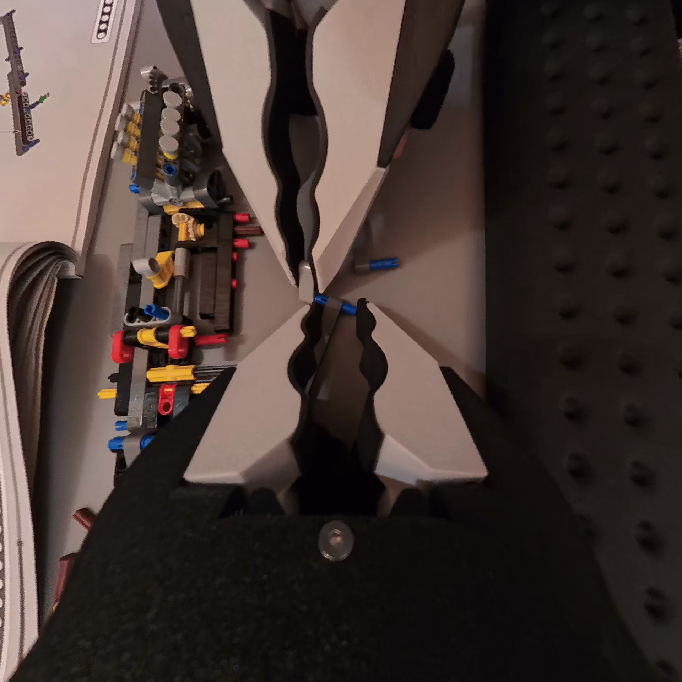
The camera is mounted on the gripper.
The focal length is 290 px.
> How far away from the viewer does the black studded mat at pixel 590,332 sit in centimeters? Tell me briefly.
Around 12.3 cm.
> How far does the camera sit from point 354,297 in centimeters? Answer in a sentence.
That's 15.4 cm.
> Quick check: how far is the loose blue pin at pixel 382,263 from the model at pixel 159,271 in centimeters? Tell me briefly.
Somewhere around 11.5 cm.
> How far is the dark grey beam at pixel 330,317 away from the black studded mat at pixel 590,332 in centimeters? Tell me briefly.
Just about 11.6 cm.
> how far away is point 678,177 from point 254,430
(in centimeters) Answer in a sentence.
The distance is about 21.7 cm.
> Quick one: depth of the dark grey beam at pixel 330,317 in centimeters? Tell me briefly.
Maybe 14.9 cm.
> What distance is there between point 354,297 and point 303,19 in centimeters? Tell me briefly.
Somewhere around 10.7 cm.
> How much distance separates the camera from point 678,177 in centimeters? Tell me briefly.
About 13.5 cm.
